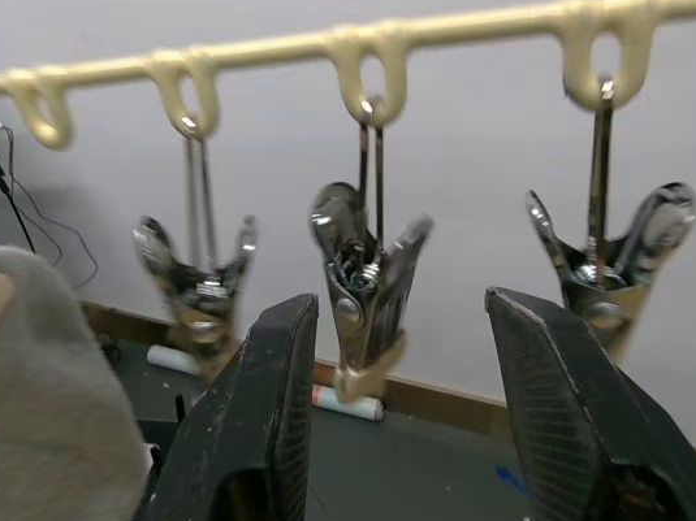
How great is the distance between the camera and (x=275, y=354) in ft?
0.250

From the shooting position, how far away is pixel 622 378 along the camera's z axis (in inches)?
2.71

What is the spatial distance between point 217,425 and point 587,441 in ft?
0.153

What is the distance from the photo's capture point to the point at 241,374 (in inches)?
2.87

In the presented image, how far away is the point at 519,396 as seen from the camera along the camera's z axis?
8.7 cm

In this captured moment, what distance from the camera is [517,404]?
0.089m

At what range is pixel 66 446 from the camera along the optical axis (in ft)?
0.765

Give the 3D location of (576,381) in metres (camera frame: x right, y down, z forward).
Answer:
(0.031, 0.016, 0.068)

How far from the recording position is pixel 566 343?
7.5 cm

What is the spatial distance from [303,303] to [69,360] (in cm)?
17.3

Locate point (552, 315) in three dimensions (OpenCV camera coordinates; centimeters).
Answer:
(3.3, 0.9, 8.2)

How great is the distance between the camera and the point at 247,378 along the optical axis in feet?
0.236

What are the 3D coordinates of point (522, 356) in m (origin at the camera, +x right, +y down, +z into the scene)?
(0.030, 0.017, 0.087)

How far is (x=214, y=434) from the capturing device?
2.52 inches
